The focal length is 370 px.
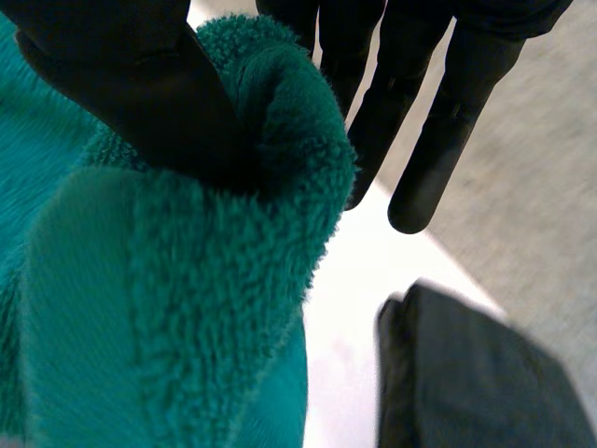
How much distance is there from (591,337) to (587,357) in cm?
3.7

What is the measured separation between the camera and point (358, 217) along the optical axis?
488mm

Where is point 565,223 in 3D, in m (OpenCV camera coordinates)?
(0.397, 0.004, 0.534)

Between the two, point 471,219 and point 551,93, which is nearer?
point 551,93

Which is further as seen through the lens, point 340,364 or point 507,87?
point 507,87

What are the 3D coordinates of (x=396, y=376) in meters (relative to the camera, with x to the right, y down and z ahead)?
(0.081, 0.124, 0.291)

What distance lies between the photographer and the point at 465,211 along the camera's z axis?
0.594 metres

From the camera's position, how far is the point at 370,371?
29.7cm

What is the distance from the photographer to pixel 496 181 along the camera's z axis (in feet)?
1.841

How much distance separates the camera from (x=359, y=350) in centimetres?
30.5

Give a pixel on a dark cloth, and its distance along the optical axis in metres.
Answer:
[476,383], 0.243 metres

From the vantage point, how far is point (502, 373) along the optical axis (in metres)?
0.266

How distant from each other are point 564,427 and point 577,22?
1.577 feet

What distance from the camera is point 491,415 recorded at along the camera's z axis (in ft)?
0.756

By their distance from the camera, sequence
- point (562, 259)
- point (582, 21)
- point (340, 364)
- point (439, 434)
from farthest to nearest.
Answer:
point (562, 259), point (582, 21), point (340, 364), point (439, 434)

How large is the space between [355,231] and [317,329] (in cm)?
18.3

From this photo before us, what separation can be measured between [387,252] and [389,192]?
7.92 inches

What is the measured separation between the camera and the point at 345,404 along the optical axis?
10.18 inches
